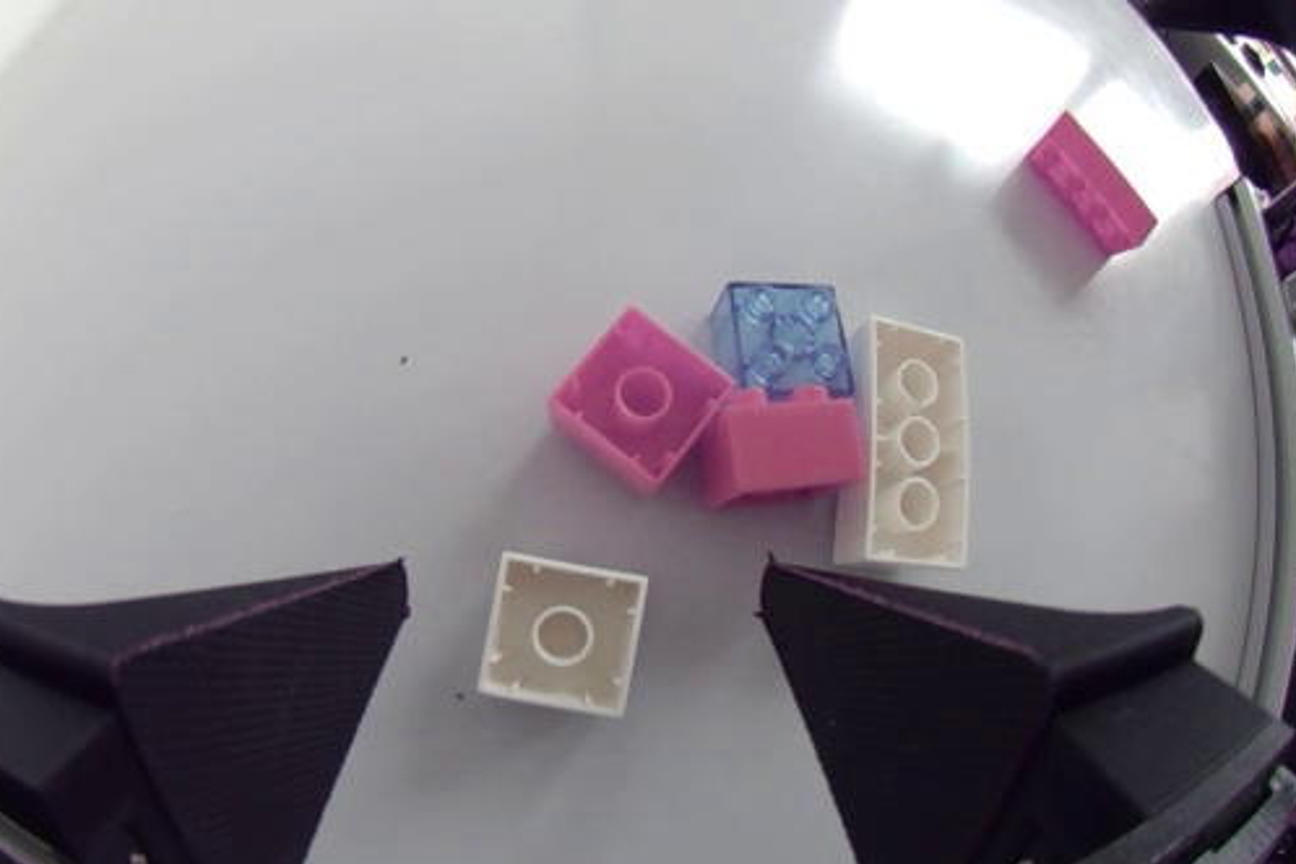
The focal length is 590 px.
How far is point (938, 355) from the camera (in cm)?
13.9
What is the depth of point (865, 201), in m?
0.176
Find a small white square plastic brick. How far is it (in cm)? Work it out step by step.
Pixel: (563, 633)
Edge pixels: (491, 622), (632, 647)
Size in pixels = sqrt((632 - 491)^2 + (647 - 622)^2) = 143 px
Actual size: about 3.1 cm
Distance from the camera = focal length * actual size / size in pixels = 590 * 3.1 / 143 = 12.8 cm
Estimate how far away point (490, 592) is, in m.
0.142
